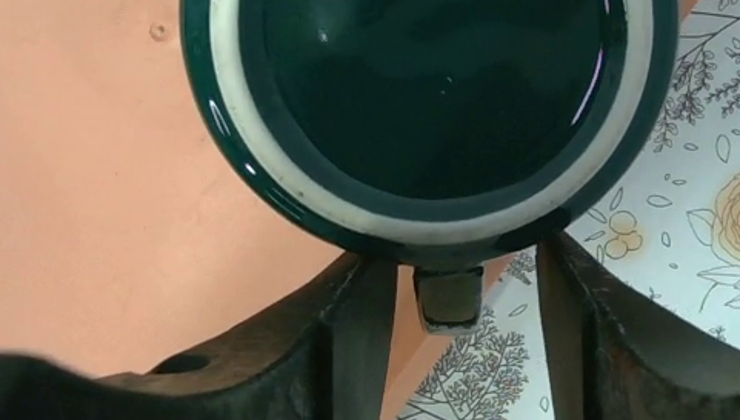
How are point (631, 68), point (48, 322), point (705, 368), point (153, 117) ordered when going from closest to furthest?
point (705, 368), point (631, 68), point (153, 117), point (48, 322)

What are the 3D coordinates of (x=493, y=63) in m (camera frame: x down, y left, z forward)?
(-0.024, -0.020, 0.107)

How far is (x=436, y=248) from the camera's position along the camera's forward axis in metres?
0.116

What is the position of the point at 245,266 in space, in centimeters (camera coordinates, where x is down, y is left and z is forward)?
(1.7, 3.8, 21.7)

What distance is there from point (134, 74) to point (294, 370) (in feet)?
0.475

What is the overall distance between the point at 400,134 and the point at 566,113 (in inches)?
1.11

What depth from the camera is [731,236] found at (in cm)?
21.9

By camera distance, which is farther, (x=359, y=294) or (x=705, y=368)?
(x=359, y=294)

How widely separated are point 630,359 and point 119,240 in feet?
0.582

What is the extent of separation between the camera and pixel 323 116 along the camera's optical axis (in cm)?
11.1

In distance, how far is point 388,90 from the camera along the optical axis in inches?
4.33

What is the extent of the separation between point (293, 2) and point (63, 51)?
11.7 centimetres

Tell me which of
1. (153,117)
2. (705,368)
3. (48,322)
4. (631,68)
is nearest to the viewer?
(705,368)

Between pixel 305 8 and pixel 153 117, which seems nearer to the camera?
pixel 305 8

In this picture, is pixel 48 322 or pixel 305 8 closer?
pixel 305 8

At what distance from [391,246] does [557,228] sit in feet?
0.096

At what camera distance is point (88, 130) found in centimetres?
20.4

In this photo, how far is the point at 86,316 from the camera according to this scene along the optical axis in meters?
0.227

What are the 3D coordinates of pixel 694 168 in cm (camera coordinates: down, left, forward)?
(-1.4, -10.9, 21.1)

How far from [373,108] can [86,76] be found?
0.120m

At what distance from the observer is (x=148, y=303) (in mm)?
224

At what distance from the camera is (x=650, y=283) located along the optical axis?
0.228 m

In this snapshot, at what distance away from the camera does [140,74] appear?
19.7cm
